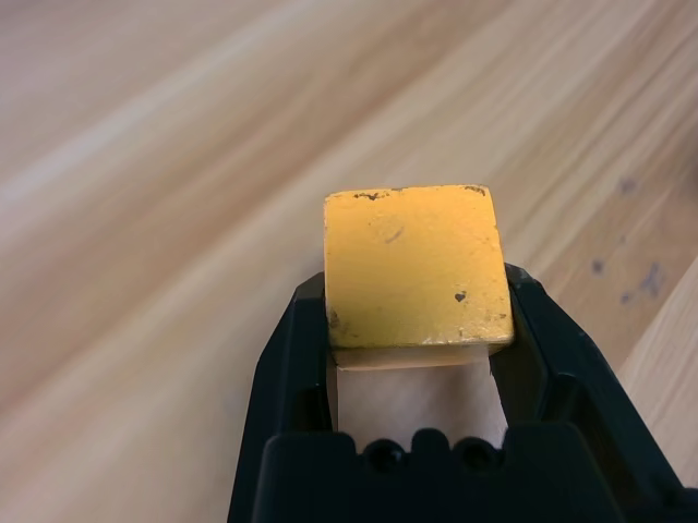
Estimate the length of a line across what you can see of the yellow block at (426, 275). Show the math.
Actual size ~ 4.2 cm
Edges: (325, 282), (504, 271)
Size in the image = sqrt((504 - 325)**2 + (282 - 271)**2) = 179 px
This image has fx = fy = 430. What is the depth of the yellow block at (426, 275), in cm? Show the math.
Depth = focal length * actual size / size in the image = 430 * 4.2 / 179 = 10.1 cm
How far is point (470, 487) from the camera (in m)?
0.06
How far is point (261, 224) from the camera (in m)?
0.17
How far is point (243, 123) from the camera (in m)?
0.20
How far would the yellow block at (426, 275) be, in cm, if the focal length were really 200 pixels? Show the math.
Depth = focal length * actual size / size in the image = 200 * 4.2 / 179 = 4.7 cm
